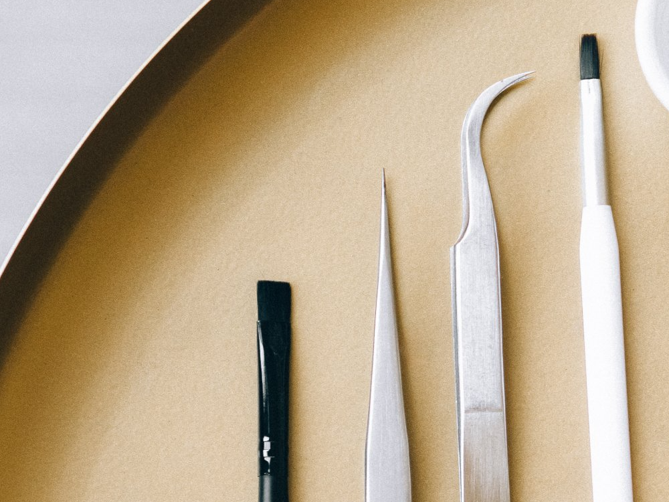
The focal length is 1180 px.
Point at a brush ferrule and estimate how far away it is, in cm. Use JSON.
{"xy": [593, 144], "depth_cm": 23.7}
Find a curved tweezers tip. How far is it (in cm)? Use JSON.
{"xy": [474, 134], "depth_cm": 24.0}
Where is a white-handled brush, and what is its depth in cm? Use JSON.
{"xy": [603, 320], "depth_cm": 23.2}
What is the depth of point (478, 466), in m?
0.230
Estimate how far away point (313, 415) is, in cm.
23.6
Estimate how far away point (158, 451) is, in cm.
23.7
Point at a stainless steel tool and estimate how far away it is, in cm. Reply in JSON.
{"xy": [388, 494], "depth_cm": 23.0}
